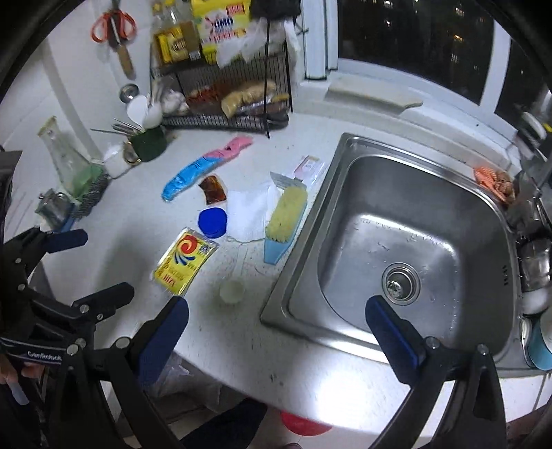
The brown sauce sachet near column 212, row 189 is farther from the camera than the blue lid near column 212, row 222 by 0.050 m.
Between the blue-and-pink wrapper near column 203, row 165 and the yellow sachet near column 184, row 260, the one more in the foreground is the yellow sachet.
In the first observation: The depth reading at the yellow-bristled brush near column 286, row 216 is 0.273 m.
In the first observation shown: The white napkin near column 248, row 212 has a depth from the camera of 0.307 m.
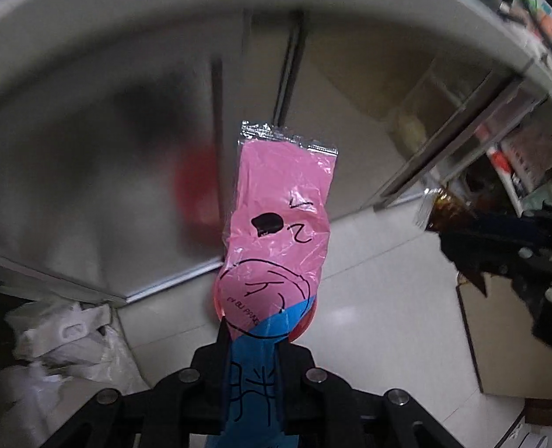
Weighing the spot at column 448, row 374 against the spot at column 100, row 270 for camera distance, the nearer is the spot at column 100, row 270.
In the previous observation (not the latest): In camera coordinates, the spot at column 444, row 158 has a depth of 0.360 m.
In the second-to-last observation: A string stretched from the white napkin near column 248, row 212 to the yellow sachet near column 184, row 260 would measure 0.116 m.
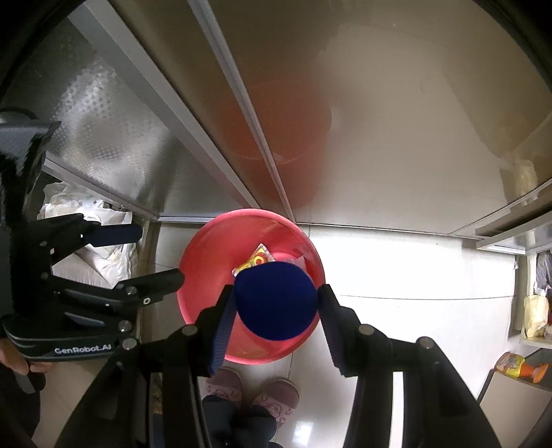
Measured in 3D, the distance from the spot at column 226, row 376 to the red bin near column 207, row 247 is 0.355 m.
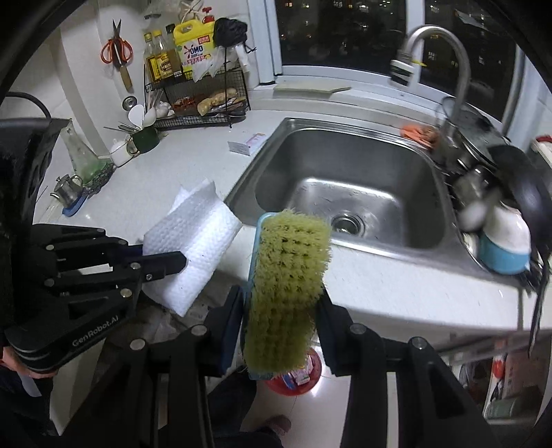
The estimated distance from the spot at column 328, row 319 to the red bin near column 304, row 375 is 0.830 m.
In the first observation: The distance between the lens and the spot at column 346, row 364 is 0.188 m.
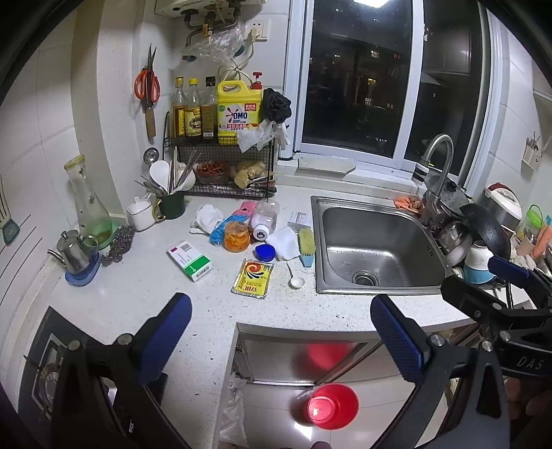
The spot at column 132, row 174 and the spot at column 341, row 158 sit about 0.769 m from each other.
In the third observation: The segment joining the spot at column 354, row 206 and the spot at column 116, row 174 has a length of 0.401 m.
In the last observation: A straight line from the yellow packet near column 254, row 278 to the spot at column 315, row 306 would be 0.139 m long.
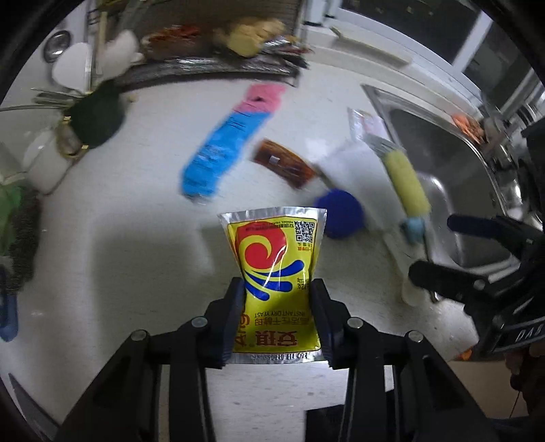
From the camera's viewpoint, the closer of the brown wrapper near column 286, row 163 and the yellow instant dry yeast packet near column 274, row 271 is the yellow instant dry yeast packet.
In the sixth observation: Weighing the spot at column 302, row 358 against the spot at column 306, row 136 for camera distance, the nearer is the spot at column 302, row 358.
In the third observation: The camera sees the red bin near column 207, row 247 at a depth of 0.335 m.
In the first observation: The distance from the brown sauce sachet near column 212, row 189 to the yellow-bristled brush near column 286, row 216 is 0.146 m.
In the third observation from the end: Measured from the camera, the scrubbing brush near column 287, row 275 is 0.099 m away.
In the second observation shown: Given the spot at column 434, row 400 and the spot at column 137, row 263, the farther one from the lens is the spot at column 434, row 400.
